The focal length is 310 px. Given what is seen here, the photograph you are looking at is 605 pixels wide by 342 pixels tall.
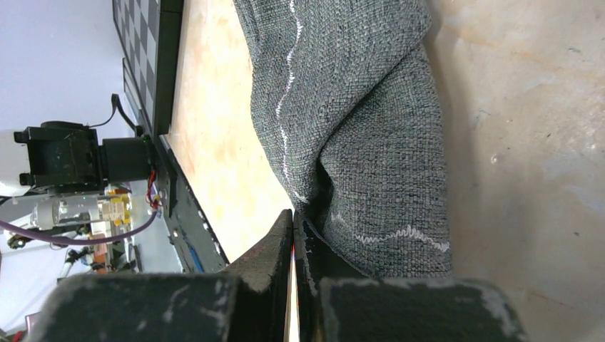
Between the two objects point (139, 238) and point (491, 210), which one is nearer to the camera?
point (491, 210)

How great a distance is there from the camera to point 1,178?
31.4 cm

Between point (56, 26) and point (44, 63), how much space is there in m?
0.07

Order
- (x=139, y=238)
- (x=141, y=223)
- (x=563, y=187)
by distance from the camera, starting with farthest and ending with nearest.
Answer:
(x=139, y=238) → (x=141, y=223) → (x=563, y=187)

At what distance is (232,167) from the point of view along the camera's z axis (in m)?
0.24

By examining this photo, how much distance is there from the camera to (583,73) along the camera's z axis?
0.223 feet

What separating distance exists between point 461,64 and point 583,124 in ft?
0.11

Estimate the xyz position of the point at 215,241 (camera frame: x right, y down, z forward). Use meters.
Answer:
(-0.082, 0.064, 0.290)

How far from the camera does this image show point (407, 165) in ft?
0.30

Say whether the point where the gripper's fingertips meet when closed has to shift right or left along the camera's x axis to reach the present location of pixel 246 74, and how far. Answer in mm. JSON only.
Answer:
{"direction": "left", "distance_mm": 32}

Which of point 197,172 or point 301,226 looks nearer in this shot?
point 301,226

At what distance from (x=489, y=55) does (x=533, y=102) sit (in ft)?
0.06

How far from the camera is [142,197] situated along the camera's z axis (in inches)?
24.85

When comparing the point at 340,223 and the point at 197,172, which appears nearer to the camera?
the point at 340,223

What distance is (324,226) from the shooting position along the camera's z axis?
11.2 centimetres

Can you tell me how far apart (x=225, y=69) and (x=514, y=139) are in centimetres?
19.4

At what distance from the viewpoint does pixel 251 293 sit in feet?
0.13

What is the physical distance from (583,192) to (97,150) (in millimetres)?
467

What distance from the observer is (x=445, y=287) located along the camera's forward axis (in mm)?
33

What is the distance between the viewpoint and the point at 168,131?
14.90 inches

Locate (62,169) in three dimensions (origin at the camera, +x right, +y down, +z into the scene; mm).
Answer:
(-278, -4, 353)

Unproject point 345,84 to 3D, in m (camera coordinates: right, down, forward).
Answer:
(0.014, -0.028, 0.098)

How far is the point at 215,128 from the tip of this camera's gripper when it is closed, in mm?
141

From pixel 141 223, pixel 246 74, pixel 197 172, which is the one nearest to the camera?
pixel 246 74

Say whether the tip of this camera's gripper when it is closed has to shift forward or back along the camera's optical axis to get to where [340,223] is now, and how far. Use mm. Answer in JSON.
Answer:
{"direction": "back", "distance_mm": 48}

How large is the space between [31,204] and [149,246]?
13.23 inches

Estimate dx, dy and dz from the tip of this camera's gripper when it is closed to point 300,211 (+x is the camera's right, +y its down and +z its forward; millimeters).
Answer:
(3, -5, -26)
